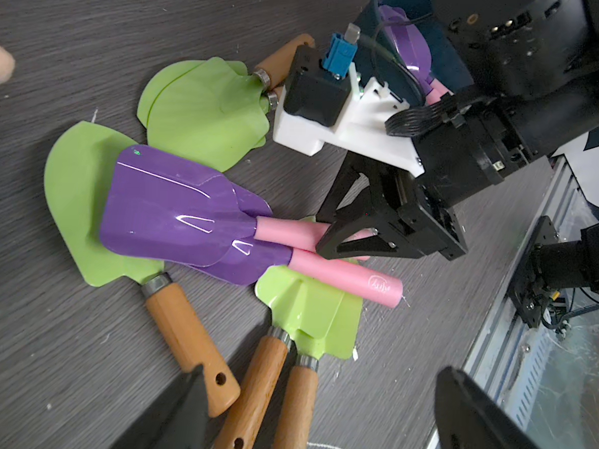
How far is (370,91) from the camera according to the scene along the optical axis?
0.187 m

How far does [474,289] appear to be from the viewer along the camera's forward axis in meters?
0.427

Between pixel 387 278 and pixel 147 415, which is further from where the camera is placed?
pixel 387 278

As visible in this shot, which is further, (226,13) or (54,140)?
(226,13)

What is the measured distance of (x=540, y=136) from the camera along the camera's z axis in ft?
0.571

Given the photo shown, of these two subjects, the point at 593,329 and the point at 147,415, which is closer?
the point at 147,415

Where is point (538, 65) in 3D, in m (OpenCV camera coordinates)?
(0.102, -0.063, 0.136)

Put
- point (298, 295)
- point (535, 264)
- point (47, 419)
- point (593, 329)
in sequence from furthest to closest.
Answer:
1. point (593, 329)
2. point (535, 264)
3. point (298, 295)
4. point (47, 419)

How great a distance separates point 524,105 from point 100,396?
11.06 inches

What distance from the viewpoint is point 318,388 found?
28.6 cm

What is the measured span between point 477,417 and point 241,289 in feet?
0.672

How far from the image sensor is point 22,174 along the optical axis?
0.206 meters

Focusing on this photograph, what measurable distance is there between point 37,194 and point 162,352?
0.387 feet

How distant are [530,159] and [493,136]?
28 millimetres

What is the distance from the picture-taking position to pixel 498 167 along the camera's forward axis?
0.190m

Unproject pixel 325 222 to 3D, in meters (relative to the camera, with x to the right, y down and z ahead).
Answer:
(0.023, -0.003, 0.284)

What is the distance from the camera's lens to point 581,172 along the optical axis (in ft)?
2.224

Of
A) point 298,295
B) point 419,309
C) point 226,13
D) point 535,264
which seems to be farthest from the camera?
point 535,264

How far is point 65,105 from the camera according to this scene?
0.223 meters

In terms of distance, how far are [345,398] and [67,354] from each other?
207 millimetres

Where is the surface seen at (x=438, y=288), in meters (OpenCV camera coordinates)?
(0.161, 0.067, 0.390)

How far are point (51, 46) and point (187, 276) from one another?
16.8 cm

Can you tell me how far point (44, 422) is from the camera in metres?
0.196
